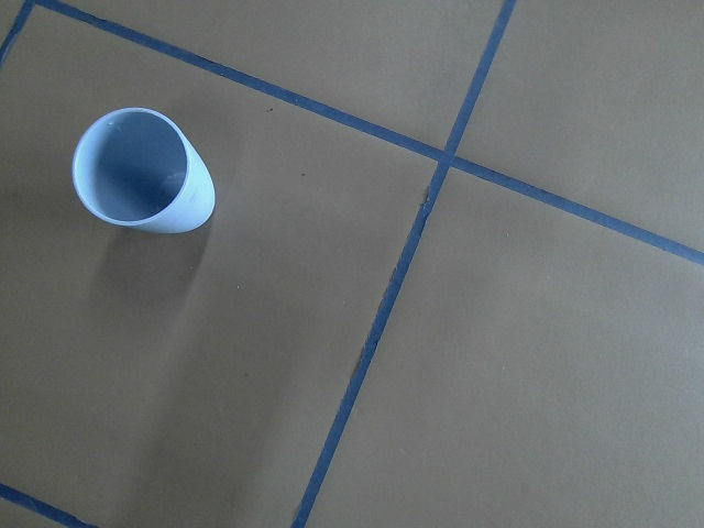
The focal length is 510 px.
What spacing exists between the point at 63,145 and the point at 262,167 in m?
0.175

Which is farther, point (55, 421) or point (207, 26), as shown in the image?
point (207, 26)

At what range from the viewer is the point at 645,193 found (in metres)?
0.437

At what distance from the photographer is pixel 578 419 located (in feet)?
1.372

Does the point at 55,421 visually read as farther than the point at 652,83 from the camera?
No

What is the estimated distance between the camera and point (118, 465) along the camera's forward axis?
0.415m

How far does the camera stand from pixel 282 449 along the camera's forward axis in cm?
41.6

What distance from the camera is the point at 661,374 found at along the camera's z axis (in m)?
0.422

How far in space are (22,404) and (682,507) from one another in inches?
21.58

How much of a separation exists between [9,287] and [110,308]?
0.291 ft

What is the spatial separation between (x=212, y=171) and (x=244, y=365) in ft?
0.553

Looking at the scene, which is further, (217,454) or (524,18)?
(524,18)

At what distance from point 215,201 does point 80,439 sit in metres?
0.225

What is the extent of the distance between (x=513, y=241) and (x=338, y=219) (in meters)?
0.150

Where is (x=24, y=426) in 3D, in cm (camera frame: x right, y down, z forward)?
(-27.1, 13.5, 41.8)

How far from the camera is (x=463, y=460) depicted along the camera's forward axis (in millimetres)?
415

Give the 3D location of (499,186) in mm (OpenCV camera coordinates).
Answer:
(126, -65, 437)

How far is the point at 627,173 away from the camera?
43.8 cm

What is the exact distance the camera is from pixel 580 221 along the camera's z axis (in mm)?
434

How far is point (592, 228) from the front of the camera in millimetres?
434

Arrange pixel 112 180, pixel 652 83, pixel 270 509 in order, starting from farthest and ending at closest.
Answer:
pixel 652 83 → pixel 270 509 → pixel 112 180

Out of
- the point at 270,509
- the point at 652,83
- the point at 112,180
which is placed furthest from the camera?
the point at 652,83

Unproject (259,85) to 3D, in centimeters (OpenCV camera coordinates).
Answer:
(-8.3, -15.6, 44.7)
